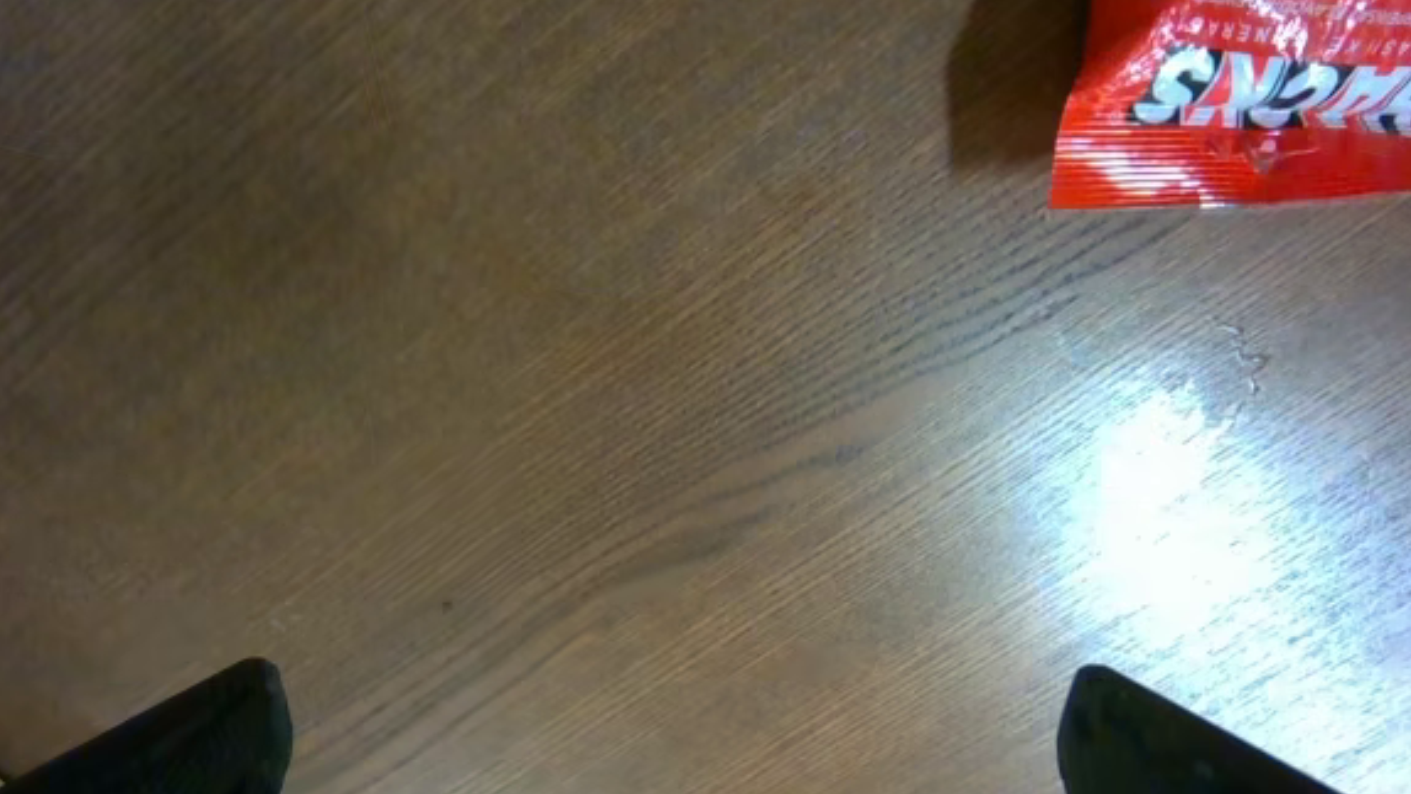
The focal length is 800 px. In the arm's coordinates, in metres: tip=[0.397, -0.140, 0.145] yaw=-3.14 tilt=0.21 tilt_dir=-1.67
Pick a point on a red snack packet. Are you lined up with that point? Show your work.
Red snack packet: at (1264, 74)
Where the gripper would land: (662, 419)
Error right in the picture ≈ 0.148 m
Error up in the picture ≈ 0.095 m
Picture right, in the arm's axes = (cos(yaw), sin(yaw)) = (cos(-3.14), sin(-3.14)) = (-1.000, -0.002)
Picture up, in the arm's axes = (-sin(yaw), cos(yaw)) = (0.002, -1.000)
Move = error right · picture right + error up · picture up = 0.148 · (-1.000, -0.002) + 0.095 · (0.002, -1.000) = (-0.148, -0.095) m
Target = tip + move = (0.397, -0.140) + (-0.148, -0.095) = (0.249, -0.235) m
Length of the move = √((-0.148)² + (-0.095)²) = 0.176 m
Lined up (within 0.02 m)? 0.176 ≥ 0.02, so no
